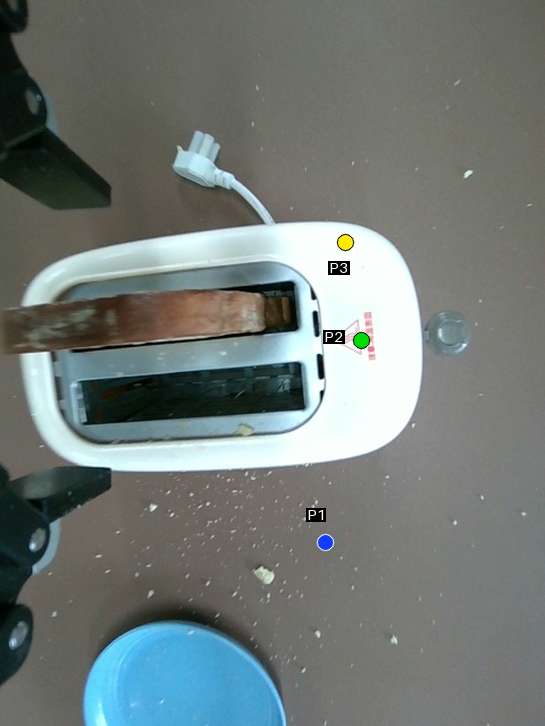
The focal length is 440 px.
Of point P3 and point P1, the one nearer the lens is point P3.
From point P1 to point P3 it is 288 millimetres.
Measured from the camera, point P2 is 217 millimetres away.
